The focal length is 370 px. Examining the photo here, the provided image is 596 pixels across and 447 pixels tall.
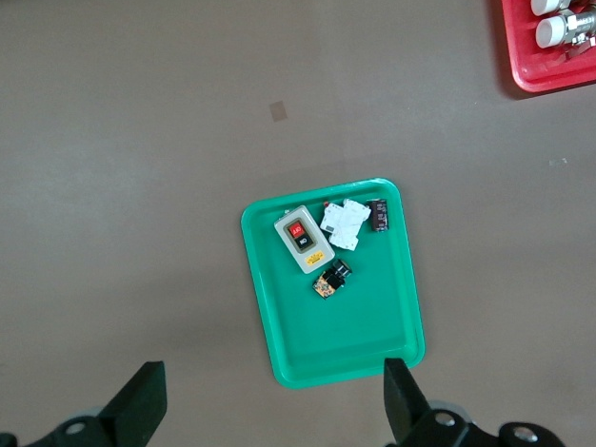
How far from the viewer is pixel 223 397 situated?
667mm

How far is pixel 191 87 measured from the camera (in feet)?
1.984

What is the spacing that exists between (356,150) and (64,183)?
499mm

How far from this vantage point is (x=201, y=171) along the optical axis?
62.1cm

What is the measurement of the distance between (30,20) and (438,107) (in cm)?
67.4

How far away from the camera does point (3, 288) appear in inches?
25.64

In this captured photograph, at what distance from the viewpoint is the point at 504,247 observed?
0.627 metres

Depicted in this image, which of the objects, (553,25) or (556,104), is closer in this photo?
(553,25)

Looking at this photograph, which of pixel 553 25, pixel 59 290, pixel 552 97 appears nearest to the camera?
pixel 553 25

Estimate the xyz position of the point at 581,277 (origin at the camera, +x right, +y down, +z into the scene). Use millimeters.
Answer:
(491, 93, 630)

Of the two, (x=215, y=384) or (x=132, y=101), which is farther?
(x=215, y=384)

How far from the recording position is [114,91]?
23.93 inches

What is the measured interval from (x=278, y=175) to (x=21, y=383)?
1.992 ft

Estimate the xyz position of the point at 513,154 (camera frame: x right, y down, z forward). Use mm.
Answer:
(358, -115, 608)

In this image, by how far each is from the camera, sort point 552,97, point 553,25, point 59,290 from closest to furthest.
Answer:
1. point 553,25
2. point 552,97
3. point 59,290

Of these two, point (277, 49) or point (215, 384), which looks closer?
point (277, 49)

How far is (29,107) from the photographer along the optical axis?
24.16 inches

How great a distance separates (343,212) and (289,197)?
9.1 cm

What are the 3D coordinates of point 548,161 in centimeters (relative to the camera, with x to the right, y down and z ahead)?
(41.8, -10.4, 60.8)

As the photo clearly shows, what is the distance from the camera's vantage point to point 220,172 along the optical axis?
620mm

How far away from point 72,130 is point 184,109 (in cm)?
19.3

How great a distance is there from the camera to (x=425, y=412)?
0.111 metres

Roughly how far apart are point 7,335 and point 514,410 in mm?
930
